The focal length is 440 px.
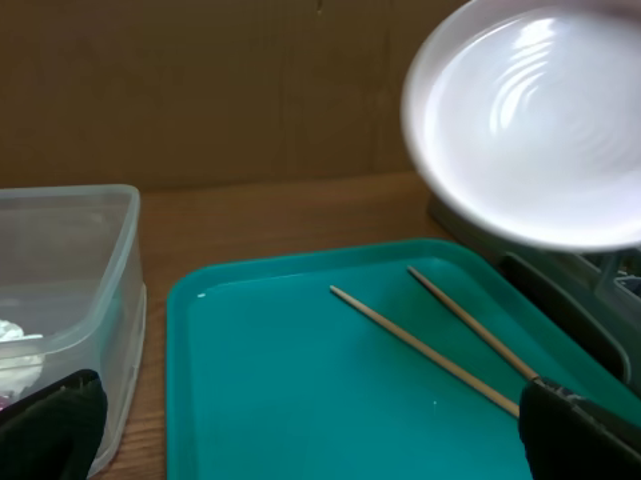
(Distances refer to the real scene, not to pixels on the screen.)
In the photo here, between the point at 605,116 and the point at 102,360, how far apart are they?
12.55 inches

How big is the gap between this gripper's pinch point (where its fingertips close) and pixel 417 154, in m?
0.207

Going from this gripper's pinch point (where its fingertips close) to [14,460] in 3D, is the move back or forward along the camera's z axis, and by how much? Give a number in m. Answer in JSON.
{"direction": "back", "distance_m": 0.029}

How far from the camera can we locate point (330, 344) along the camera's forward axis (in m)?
0.346

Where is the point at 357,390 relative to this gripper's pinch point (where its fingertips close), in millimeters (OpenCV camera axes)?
(28, 72, 212)

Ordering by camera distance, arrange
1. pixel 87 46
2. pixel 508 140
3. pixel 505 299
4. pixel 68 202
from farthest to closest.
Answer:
pixel 87 46, pixel 505 299, pixel 68 202, pixel 508 140

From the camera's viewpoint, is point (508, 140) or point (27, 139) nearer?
point (508, 140)

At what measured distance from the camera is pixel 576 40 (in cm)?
28.1

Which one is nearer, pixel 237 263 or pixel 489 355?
pixel 489 355

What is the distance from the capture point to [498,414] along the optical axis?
0.962 feet

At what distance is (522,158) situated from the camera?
0.265 metres

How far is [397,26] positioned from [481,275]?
0.355m

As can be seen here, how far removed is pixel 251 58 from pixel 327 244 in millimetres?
258

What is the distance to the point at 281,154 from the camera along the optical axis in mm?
614

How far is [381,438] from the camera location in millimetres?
275

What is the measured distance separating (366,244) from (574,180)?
0.259 m

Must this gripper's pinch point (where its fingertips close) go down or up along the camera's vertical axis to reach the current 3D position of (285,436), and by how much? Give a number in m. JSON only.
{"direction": "down", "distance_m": 0.091}

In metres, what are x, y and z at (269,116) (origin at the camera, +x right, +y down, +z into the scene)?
(-0.069, -0.166, 0.584)

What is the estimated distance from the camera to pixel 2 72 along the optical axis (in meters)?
0.477

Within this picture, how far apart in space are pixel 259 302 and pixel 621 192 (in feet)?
0.912

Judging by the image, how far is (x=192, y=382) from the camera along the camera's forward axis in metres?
0.308

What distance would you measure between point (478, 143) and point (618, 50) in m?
0.106

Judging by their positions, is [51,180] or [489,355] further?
[51,180]

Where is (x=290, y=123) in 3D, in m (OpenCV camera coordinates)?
(-0.041, -0.160, 0.596)

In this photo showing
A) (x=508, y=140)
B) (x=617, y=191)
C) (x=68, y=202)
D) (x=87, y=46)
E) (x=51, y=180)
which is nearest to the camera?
(x=617, y=191)

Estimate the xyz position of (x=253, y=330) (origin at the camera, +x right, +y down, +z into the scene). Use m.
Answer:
(-0.056, 0.074, 0.356)

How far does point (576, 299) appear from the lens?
0.358m
